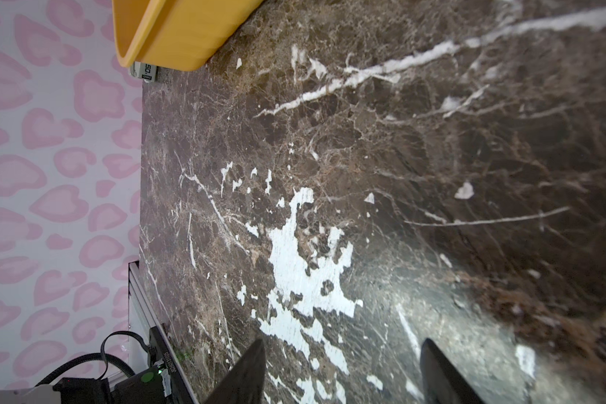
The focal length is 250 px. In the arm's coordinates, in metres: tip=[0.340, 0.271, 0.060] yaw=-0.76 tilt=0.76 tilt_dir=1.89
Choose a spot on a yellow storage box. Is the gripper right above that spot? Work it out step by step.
Yellow storage box: at (180, 7)
Going straight down, the gripper lands at: (403, 274)
Gap right in the image ≈ -0.157 m
Gap up in the image ≈ 0.158 m
Image right, in the arm's axes = (cos(yaw), sin(yaw)) = (cos(-0.76), sin(-0.76)) = (0.725, -0.689)
Image up, in the arm's axes = (-sin(yaw), cos(yaw)) = (0.689, 0.725)
Move = gap right × image right + gap up × image up = -0.157 × (0.725, -0.689) + 0.158 × (0.689, 0.725) = (-0.005, 0.223) m
Target = tip + move = (0.340, 0.271) + (-0.005, 0.223) = (0.335, 0.494) m
Distance to move = √((-0.005)² + 0.223²) = 0.223 m
Lined up (within 0.02 m)? 0.223 ≥ 0.02, so no
